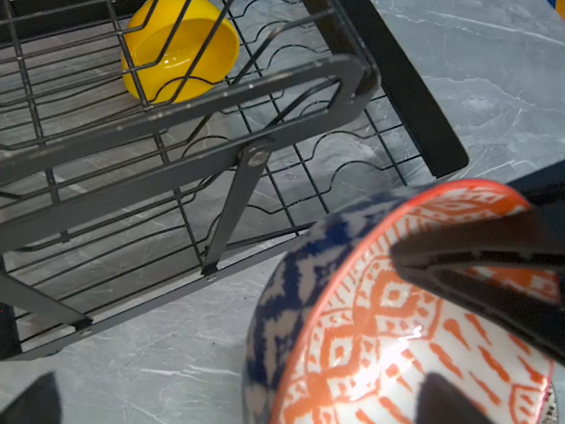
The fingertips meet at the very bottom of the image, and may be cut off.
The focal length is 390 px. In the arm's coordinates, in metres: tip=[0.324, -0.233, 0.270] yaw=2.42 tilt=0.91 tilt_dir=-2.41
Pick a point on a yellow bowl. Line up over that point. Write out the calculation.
Yellow bowl: pixel (148, 44)
Going straight down, the gripper lands at: (235, 398)
Error right in the picture ≈ -0.050 m
Error up in the picture ≈ 0.230 m
Picture right, in the arm's axes = (cos(yaw), sin(yaw)) = (cos(2.42), sin(2.42)) = (-0.751, 0.661)
Picture up, in the arm's axes = (-sin(yaw), cos(yaw)) = (-0.661, -0.751)
Move = error right × picture right + error up × picture up = -0.050 × (-0.751, 0.661) + 0.230 × (-0.661, -0.751) = (-0.114, -0.206) m
Target = tip + move = (0.324, -0.233) + (-0.114, -0.206) = (0.210, -0.439) m
Length of the move = √((-0.114)² + (-0.206)²) = 0.235 m
Already lined up (within 0.02 m)? 0.235 ≥ 0.02, so no
